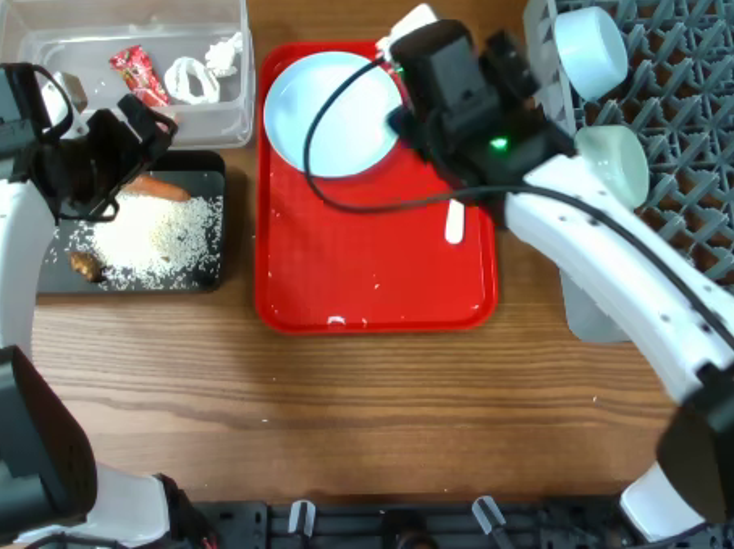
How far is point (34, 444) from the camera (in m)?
0.433
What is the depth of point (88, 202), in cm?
76.3
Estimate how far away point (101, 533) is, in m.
0.572
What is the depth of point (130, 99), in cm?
74.8
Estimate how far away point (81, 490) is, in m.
0.466
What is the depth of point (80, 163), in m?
0.690
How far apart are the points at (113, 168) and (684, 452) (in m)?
0.572
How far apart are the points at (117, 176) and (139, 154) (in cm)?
3.7
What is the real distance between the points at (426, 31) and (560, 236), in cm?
20.9
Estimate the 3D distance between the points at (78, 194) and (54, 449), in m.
0.334
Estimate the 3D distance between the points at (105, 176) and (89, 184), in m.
0.024
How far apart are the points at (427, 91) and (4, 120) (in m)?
0.357
